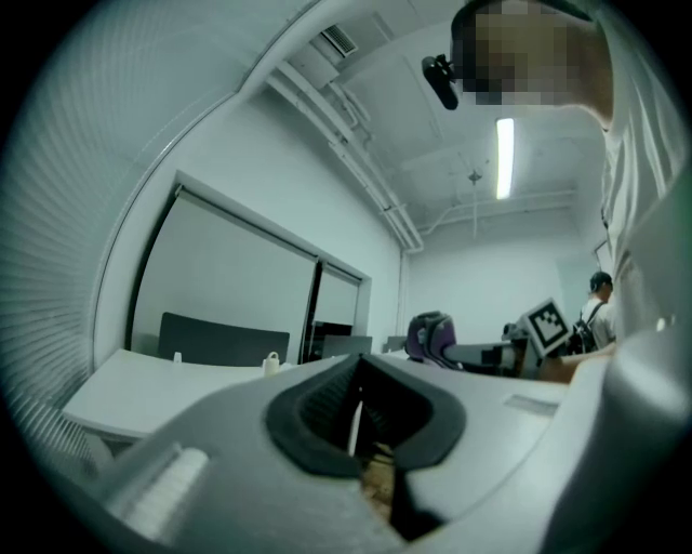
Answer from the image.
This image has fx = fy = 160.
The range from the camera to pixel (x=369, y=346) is 6.2 feet.
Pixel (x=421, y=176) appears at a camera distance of 7.6 feet.
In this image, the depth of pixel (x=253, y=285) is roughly 3.7 feet.
